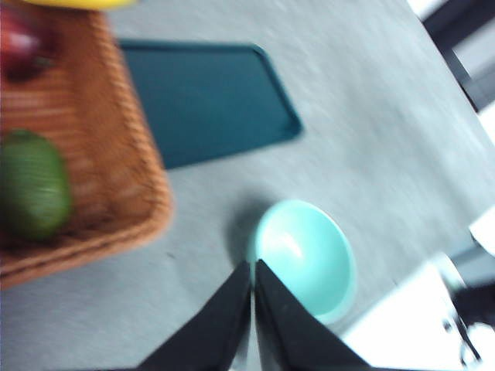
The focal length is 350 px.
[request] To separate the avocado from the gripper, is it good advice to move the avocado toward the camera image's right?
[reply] No
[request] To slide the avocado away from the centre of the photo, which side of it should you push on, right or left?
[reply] Right
